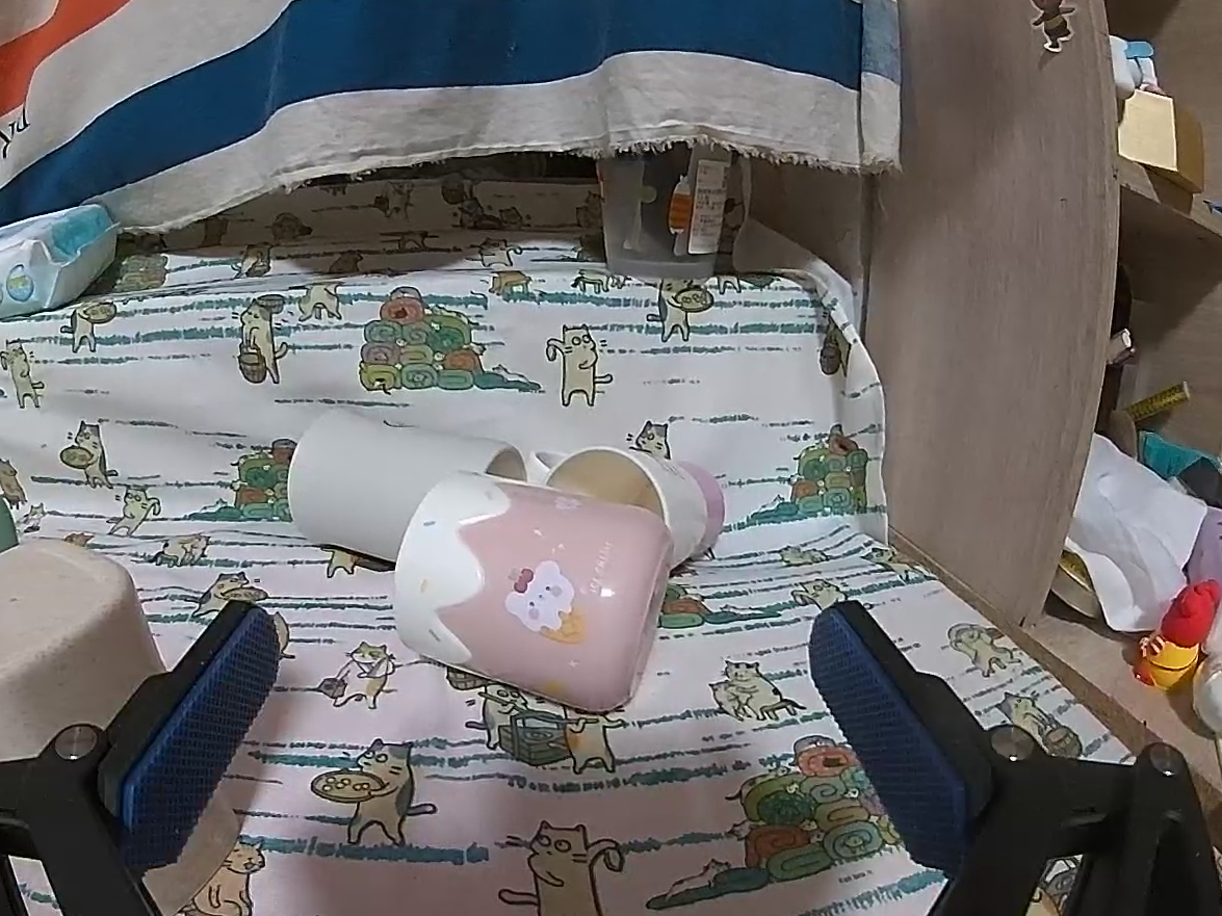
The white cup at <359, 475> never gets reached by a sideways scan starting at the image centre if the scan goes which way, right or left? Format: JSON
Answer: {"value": "right"}
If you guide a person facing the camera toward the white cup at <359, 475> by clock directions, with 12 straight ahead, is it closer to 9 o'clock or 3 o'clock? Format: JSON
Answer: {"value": "3 o'clock"}
